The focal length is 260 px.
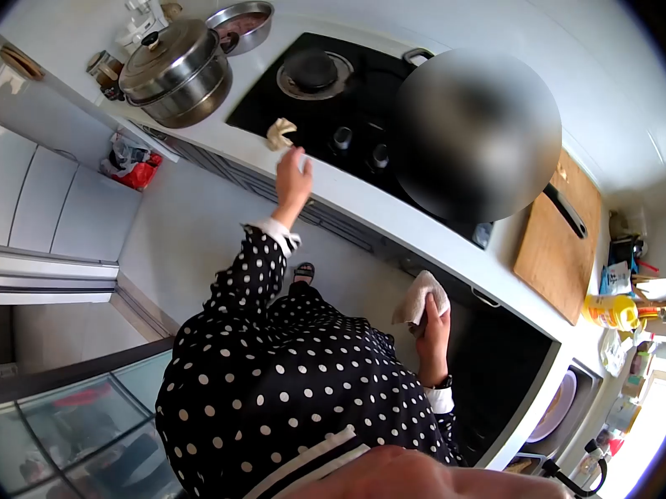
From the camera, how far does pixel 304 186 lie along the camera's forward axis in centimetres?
46.4

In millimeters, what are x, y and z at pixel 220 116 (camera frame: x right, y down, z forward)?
(-306, -377, 594)

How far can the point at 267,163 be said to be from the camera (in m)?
0.583

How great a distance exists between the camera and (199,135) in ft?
2.040

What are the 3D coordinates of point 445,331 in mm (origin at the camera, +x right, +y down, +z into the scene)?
(203, 146, 411)

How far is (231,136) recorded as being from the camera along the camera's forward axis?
1.963ft

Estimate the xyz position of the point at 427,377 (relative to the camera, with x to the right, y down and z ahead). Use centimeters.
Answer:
(16.7, 22.0, 38.3)

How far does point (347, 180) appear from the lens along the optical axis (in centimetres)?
56.1

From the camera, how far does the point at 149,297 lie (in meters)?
1.392

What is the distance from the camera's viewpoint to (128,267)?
1383mm

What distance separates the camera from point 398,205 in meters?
0.565

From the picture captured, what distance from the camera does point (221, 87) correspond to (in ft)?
1.819
